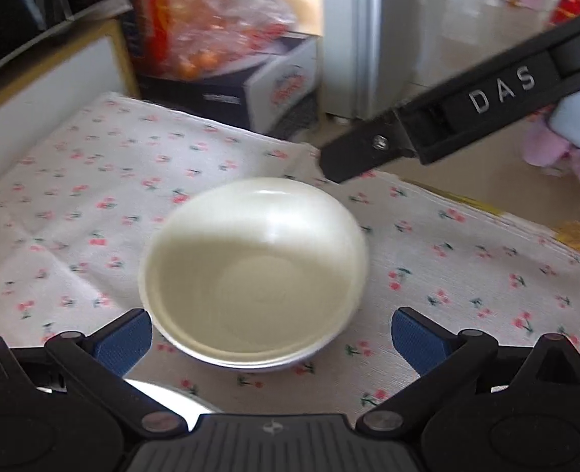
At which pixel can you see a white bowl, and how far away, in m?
(254, 280), 0.236 m

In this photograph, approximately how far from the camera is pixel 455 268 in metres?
0.23

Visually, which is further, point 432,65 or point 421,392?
point 432,65

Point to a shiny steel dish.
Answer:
[166, 396]

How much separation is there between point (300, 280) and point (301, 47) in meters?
0.56

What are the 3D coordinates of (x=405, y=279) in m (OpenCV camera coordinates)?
(0.074, 0.028, 0.232)

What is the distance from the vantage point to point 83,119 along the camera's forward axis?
38.3cm

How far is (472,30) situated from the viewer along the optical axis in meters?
1.35

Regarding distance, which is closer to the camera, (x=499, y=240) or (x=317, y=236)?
(x=317, y=236)

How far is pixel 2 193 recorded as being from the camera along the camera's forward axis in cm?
31.3

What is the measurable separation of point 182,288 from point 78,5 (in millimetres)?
352

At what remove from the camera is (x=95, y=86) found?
0.43m

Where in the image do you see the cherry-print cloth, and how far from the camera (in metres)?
[72,193], 0.306 metres

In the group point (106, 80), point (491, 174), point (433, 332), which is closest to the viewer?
point (433, 332)

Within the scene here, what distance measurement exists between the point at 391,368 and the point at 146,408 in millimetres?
162

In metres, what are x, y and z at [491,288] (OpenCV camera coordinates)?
(0.132, 0.035, 0.221)

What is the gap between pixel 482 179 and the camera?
2.446ft

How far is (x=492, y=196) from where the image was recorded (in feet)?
2.34

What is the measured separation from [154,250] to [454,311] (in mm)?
180

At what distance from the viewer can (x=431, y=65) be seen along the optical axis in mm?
1080
